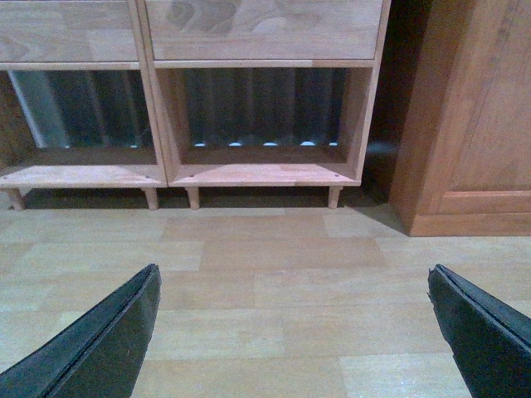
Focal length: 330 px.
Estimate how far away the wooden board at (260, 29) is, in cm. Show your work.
Actual span ≈ 55.7 cm
Edge pixels: (151, 29), (377, 29)
Apparent span = 377 − 151 = 226 px
Depth = focal length × actual span ÷ apparent span = 330 × 55.7 ÷ 226 = 81.3 cm
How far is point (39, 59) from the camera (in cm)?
84.0
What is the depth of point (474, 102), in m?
0.786
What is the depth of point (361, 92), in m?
0.944
